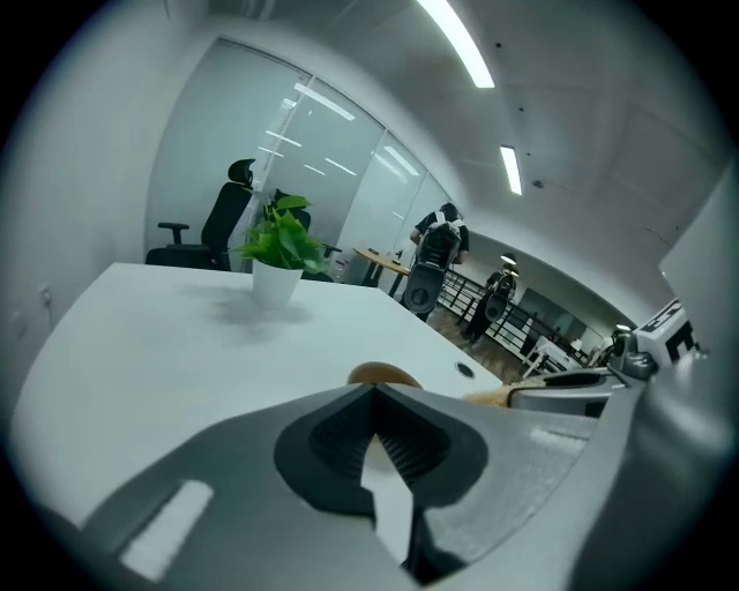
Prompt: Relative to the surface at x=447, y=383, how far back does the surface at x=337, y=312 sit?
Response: About 9.9 cm.

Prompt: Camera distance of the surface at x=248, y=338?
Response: Roughly 24.0 cm.

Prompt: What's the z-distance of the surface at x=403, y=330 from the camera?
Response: Roughly 49.1 cm from the viewpoint.

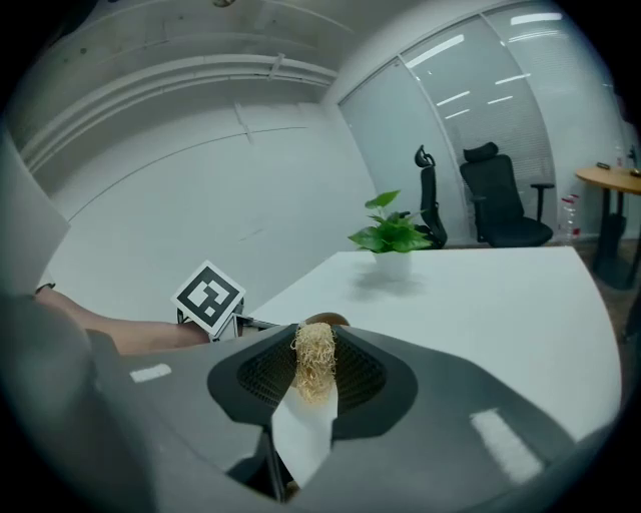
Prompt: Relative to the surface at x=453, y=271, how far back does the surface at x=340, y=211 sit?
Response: About 155.3 cm.

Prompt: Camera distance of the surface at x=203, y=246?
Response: Roughly 113.3 cm.

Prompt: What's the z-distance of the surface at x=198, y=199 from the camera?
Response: Roughly 110.0 cm from the viewpoint.

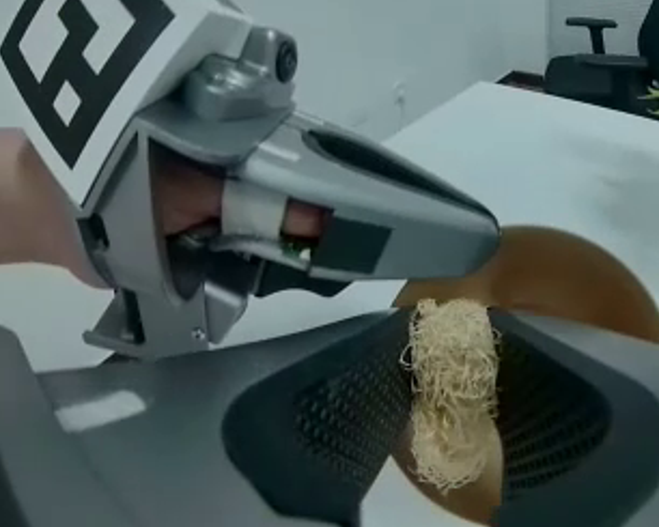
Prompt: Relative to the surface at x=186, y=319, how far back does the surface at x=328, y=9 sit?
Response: About 87.8 cm.

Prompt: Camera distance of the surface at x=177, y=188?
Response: Roughly 11.0 cm.

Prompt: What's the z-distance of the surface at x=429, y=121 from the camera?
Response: Roughly 43.3 cm from the viewpoint.

